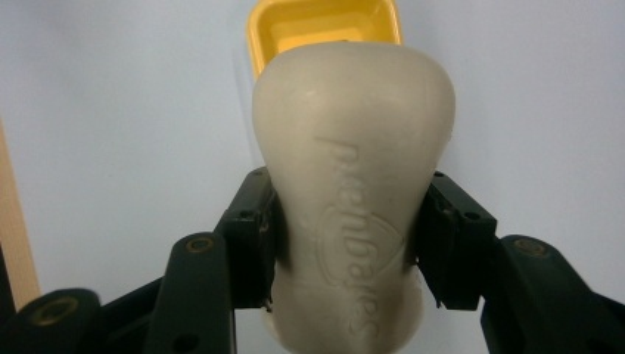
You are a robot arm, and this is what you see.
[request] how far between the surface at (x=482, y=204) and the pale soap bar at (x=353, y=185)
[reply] approx 22.3 cm
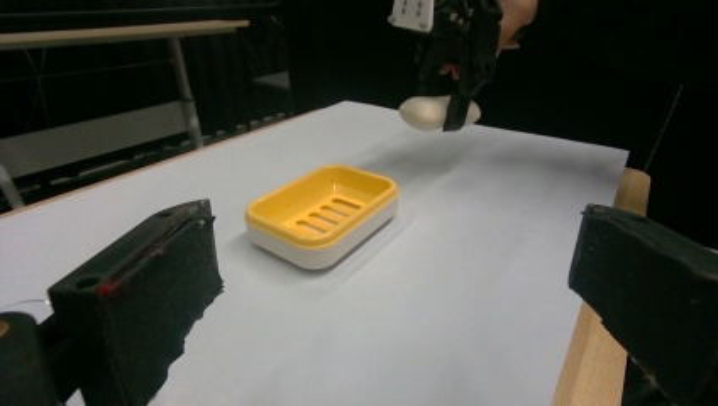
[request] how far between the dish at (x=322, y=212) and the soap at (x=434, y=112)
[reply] approx 15.5 cm
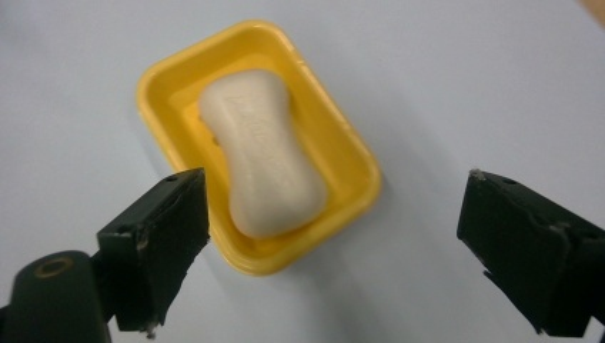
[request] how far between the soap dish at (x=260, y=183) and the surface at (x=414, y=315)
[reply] approx 12.3 cm
